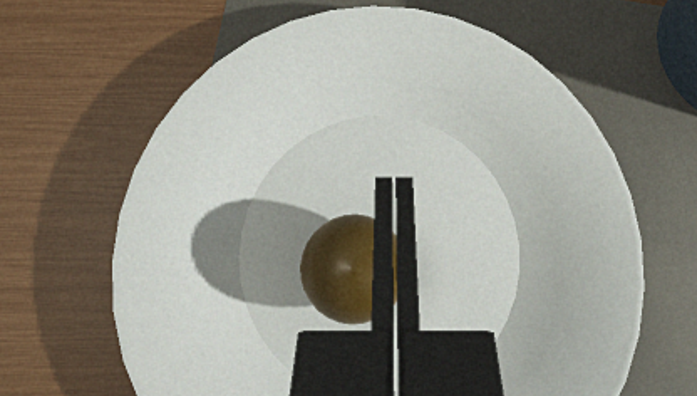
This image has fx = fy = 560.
The plate located at (x=315, y=156) and the ball located at (x=342, y=269): which of them is farther from the lens?
Answer: the plate
Between the spot at pixel (x=424, y=210) and the spot at pixel (x=330, y=316), what's closest to the camera?
Answer: the spot at pixel (x=330, y=316)
the camera and the spot at pixel (x=289, y=185) more than 0.4 m apart? Answer yes or no.
Answer: no
Checking: how far is the spot at pixel (x=280, y=19) from my camera right now in m?
Answer: around 0.280 m
Camera distance of the spot at pixel (x=250, y=119) in m?
Answer: around 0.262 m
